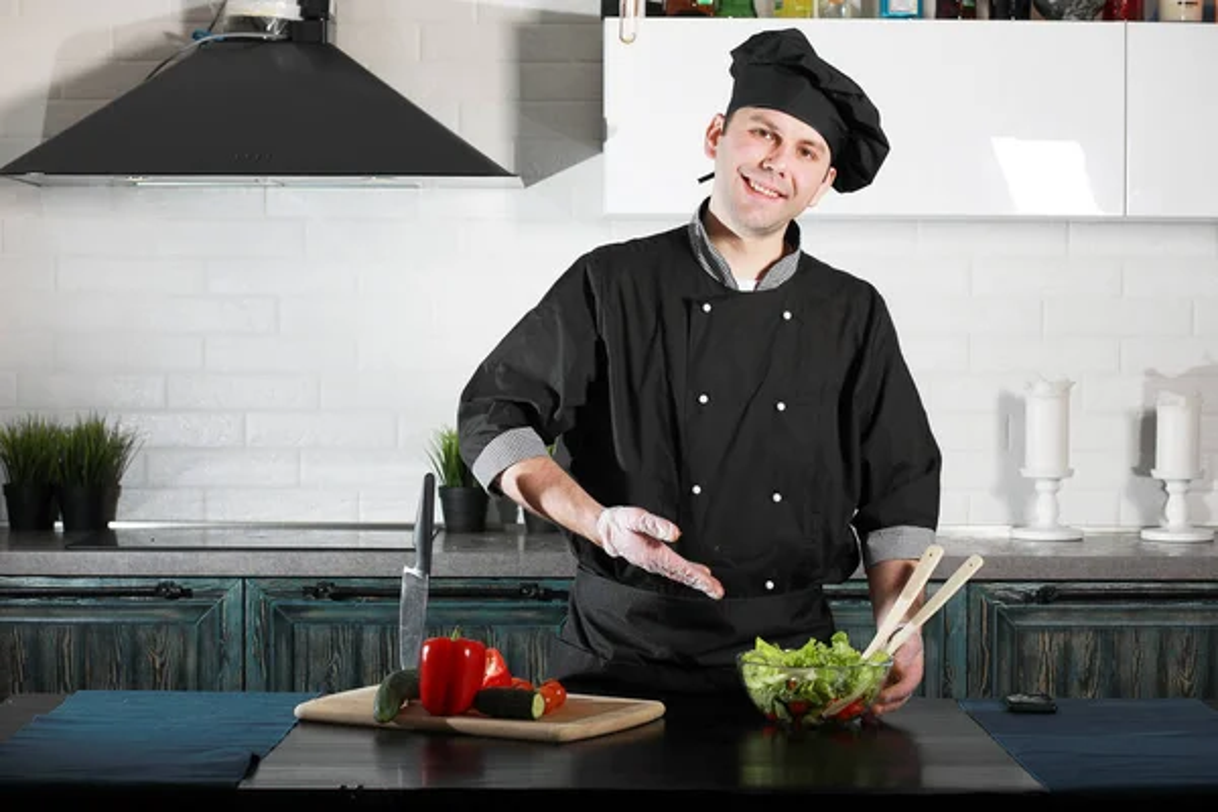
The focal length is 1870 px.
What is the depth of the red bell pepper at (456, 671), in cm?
257.0
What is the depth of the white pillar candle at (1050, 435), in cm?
489.5
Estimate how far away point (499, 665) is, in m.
2.629
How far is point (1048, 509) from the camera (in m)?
4.945
